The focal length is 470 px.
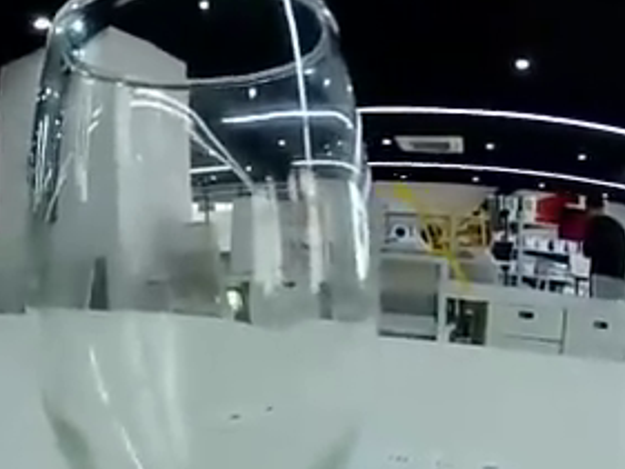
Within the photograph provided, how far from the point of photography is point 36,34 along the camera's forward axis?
2873 millimetres

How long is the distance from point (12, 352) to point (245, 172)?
879 millimetres

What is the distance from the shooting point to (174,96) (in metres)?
0.079

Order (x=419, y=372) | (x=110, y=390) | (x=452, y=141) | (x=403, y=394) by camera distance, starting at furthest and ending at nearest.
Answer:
(x=452, y=141)
(x=419, y=372)
(x=403, y=394)
(x=110, y=390)

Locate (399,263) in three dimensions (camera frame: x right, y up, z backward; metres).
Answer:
(0.406, -0.121, -2.191)

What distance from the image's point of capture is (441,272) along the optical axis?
214.7cm

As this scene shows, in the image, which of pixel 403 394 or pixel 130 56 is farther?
pixel 403 394

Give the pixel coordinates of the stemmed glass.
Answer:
(201, 314)

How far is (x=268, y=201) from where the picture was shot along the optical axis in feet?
0.267

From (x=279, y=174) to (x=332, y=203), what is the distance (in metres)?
0.011

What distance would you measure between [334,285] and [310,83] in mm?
38

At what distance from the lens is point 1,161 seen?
8.698 ft

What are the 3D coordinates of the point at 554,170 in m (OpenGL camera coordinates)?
(3.218, 1.049, -5.667)

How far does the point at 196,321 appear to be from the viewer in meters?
0.075

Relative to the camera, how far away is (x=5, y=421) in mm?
409

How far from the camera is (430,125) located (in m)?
5.746

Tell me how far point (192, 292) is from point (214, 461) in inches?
1.18

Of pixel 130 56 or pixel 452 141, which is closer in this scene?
pixel 130 56
